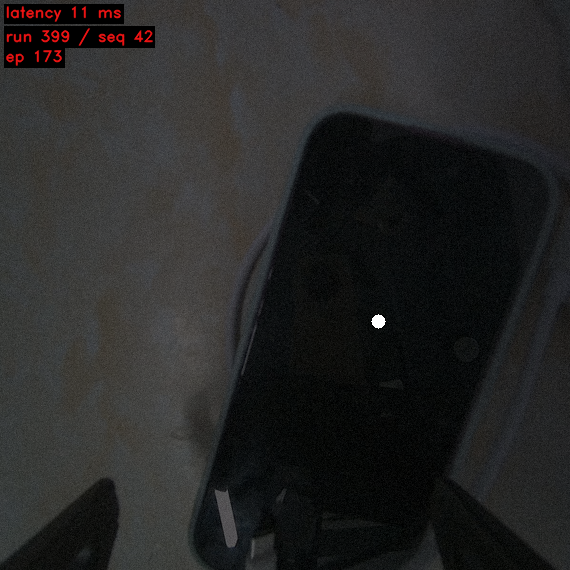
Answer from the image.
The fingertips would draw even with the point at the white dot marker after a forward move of 0.023 m.
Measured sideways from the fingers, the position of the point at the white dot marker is 0.030 m right.
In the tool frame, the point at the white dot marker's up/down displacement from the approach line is 0.038 m up.
